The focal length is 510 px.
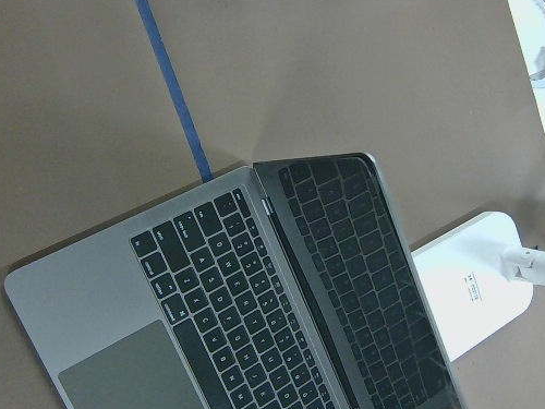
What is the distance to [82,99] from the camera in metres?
0.400

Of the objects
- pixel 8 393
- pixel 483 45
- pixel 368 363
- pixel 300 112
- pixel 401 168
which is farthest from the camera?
pixel 483 45

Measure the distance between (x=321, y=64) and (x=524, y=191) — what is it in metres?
0.292

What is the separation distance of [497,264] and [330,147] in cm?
23.1

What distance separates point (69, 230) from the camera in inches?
15.70

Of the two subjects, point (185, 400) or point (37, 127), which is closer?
point (37, 127)

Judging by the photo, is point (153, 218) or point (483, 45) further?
point (483, 45)

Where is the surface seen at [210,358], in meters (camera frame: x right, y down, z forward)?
(-0.053, 0.132, 0.442)

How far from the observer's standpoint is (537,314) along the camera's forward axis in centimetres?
59.2

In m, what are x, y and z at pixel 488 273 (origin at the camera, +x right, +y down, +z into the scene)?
(0.233, 0.074, 0.544)

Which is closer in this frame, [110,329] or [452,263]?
[110,329]

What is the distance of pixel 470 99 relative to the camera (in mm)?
550

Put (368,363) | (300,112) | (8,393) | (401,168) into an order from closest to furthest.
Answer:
(8,393) → (368,363) → (300,112) → (401,168)

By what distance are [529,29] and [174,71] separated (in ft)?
1.824

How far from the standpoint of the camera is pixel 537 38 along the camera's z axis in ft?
2.367

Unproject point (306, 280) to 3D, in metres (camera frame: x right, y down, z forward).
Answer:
(0.032, 0.070, 0.470)

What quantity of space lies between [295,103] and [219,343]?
22.6 centimetres

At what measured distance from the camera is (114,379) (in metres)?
0.413

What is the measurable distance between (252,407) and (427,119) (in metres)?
0.333

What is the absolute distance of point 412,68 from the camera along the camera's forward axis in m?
0.520

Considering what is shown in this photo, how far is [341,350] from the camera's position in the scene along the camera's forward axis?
0.478 m

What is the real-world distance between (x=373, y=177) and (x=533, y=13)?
2.037 ft

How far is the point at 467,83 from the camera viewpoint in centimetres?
54.7
